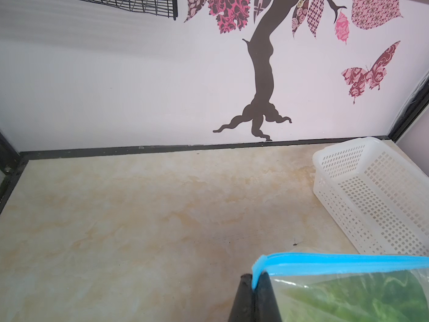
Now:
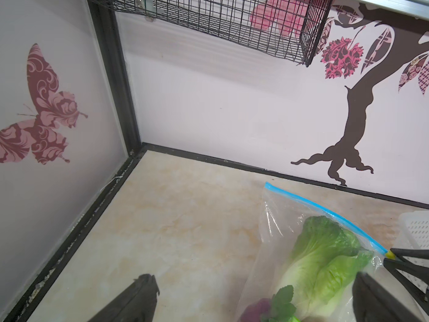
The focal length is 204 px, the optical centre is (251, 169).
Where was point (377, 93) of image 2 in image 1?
[275, 42]
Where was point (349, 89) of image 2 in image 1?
[248, 41]
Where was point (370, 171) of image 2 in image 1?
[289, 121]
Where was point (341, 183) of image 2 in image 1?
[266, 139]
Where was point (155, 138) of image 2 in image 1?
[38, 144]
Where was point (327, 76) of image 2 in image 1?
[222, 30]
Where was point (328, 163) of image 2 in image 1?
[249, 122]
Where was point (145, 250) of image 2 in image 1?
[56, 276]
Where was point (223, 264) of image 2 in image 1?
[157, 256]
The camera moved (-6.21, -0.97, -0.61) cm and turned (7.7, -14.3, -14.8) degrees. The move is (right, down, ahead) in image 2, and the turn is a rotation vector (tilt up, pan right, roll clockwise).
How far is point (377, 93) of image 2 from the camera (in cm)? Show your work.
Match in image 1: (275, 42)
Lens distortion: small, but non-square pixels can throw off triangulation
Estimated depth: about 48.1 cm
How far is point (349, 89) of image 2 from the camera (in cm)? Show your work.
Match in image 1: (248, 41)
Lens distortion: small, but non-square pixels can throw off triangulation
Estimated depth: about 47.8 cm
